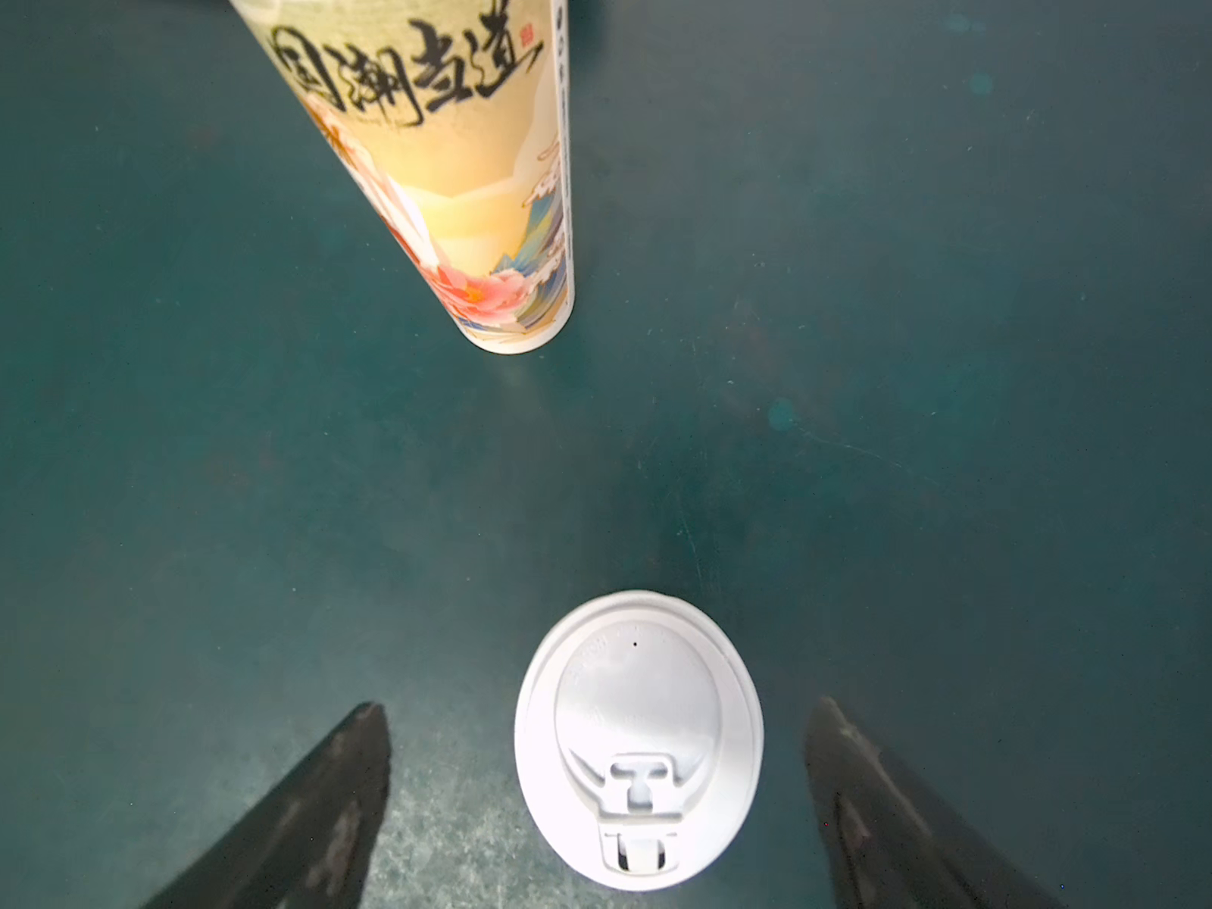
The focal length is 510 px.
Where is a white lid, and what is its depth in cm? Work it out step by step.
Position in the image: (637, 717)
Edge pixels: (514, 740), (763, 740)
Apparent size = 763 - 514 = 249 px
Actual size ~ 9.2 cm
Distance = focal length * actual size / apparent size = 510 * 9.2 / 249 = 18.8 cm
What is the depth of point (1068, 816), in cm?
18.3
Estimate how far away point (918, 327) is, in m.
0.245
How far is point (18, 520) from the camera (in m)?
0.229
